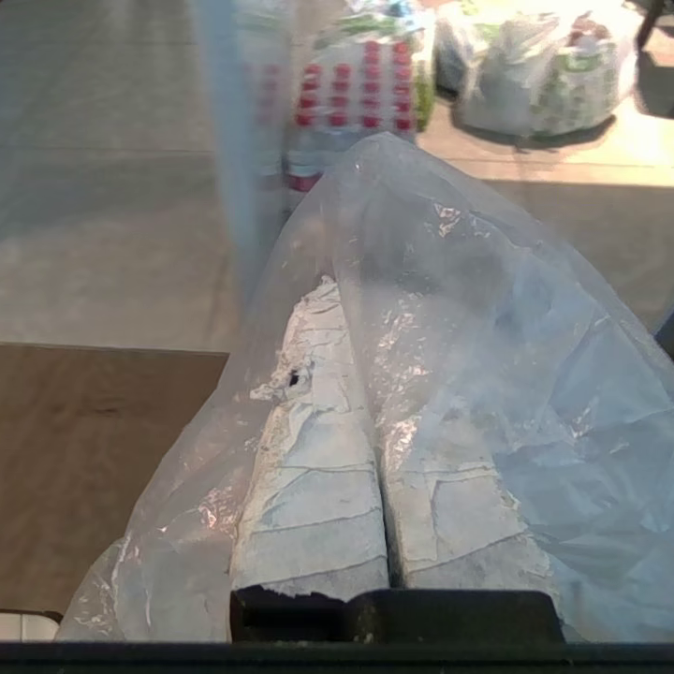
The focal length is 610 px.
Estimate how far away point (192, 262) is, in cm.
114.9
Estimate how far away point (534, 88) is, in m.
1.33
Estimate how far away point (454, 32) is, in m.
1.51
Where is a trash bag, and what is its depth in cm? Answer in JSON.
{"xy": [551, 76], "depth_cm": 131.4}
